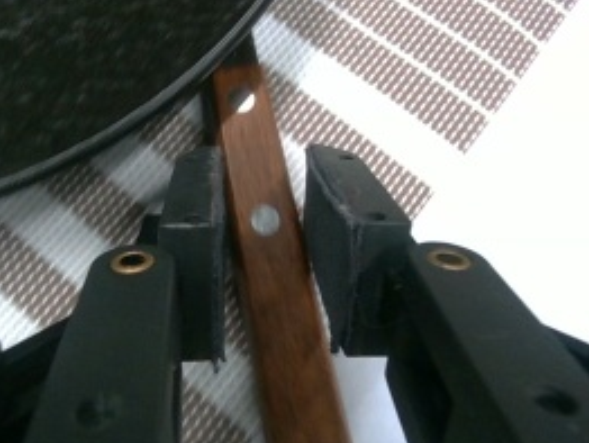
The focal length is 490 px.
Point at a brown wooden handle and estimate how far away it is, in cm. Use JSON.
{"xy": [302, 412], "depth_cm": 8.8}
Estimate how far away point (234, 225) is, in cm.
9.8
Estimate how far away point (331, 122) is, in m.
0.12
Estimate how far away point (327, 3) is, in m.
0.12
